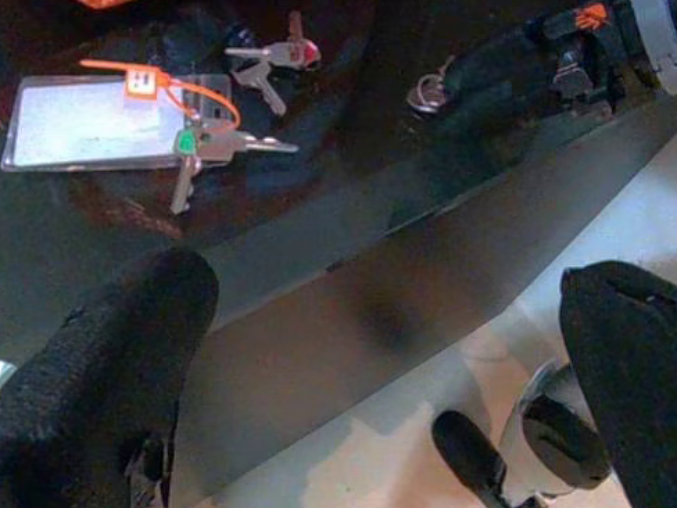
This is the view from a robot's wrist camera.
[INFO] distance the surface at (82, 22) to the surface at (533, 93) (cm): 25.4
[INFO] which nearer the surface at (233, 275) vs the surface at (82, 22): surface at (233, 275)
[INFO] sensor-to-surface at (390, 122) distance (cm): 30.6
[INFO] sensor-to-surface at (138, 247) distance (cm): 25.5
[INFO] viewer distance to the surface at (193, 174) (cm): 27.0
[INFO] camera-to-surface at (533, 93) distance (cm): 25.8
